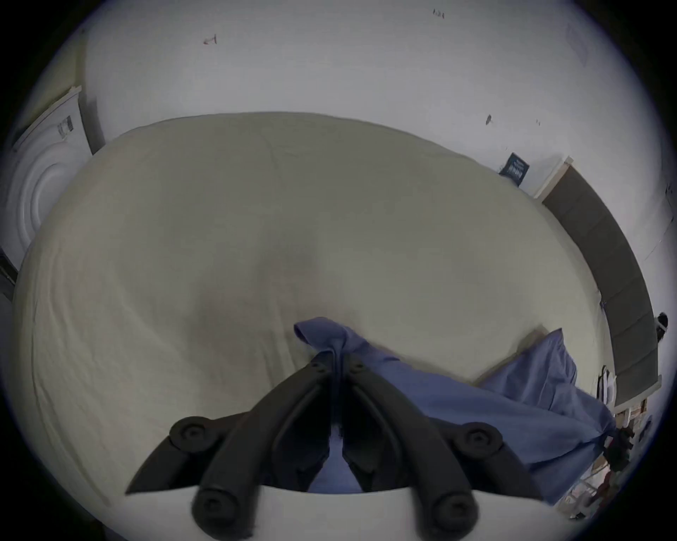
Q: Which is the closer of the two, pixel (x=490, y=138) or pixel (x=207, y=154)? Tell me briefly.
A: Going with pixel (x=207, y=154).
Q: How far from the camera would you say pixel (x=473, y=131) is? Answer in a sentence.
A: I'd estimate 52.6 cm.
Q: Pixel (x=436, y=112) is how far from pixel (x=283, y=160)? Tell me briefly.
A: Around 60.5 cm.
